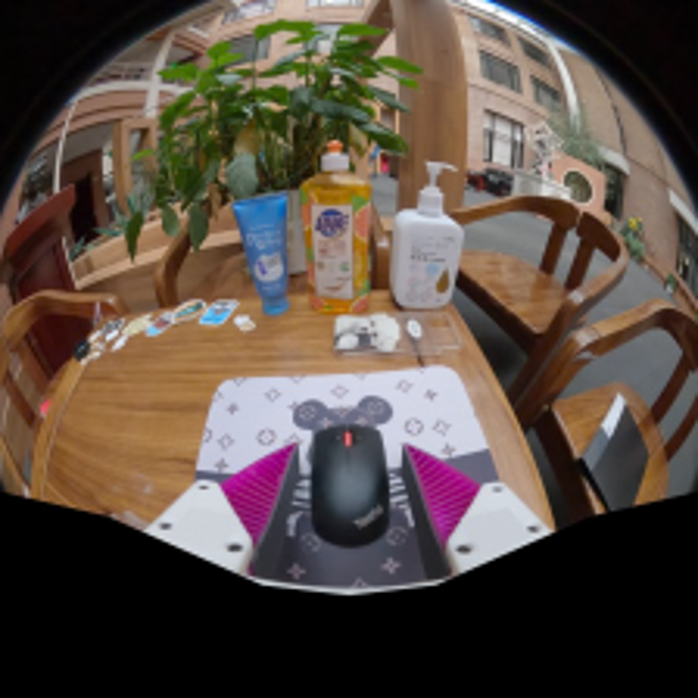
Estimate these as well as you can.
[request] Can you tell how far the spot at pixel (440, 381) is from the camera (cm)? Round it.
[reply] 27 cm.
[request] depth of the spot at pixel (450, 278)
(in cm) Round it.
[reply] Depth: 34 cm.
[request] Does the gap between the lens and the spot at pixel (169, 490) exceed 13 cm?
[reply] yes
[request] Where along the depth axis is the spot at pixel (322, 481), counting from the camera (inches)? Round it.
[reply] Depth: 7 in.
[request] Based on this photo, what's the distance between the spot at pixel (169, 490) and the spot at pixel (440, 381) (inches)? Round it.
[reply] They're about 11 in apart.
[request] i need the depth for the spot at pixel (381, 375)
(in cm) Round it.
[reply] Maybe 28 cm.
